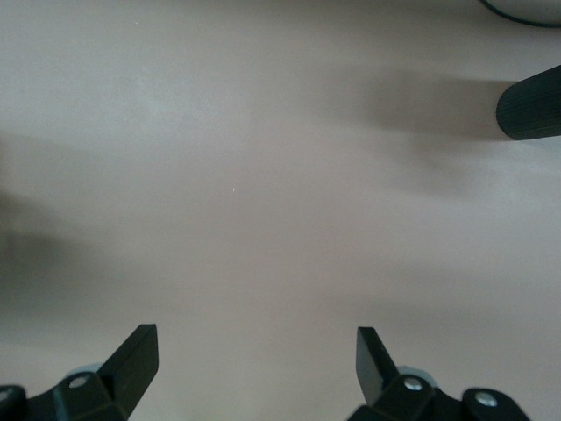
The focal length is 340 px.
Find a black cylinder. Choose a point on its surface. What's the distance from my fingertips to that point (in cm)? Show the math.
Where the fingertips would meet: pixel (260, 335), depth ≈ 16.4 cm
Black cylinder: pixel (529, 107), depth ≈ 45.9 cm
Ahead = object depth - fingertip depth = 45.9 - 16.4 = 29.5 cm
Right of the fingertips ≈ 34.8 cm
Down from the fingertips ≈ -20.3 cm
Total distance = √(ahead² + right² + down²) = √(29.5² + 34.8² + (-20.3)²) = 49.9 cm
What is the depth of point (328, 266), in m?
0.60
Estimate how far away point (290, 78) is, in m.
0.56
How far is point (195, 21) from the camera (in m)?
0.56
